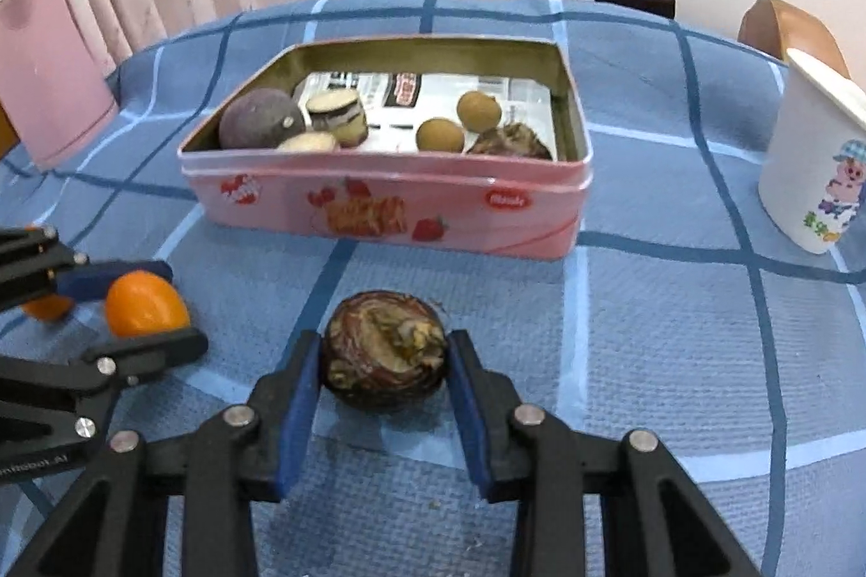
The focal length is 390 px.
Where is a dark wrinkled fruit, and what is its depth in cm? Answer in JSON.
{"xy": [383, 349], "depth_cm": 10.4}
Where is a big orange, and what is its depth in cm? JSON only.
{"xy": [142, 303], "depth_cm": 14.1}
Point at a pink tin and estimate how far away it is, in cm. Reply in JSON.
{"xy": [422, 199], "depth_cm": 15.6}
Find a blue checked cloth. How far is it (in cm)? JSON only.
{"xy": [685, 320], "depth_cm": 12.6}
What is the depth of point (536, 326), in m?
0.140
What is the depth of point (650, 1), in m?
1.195
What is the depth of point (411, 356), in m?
0.104
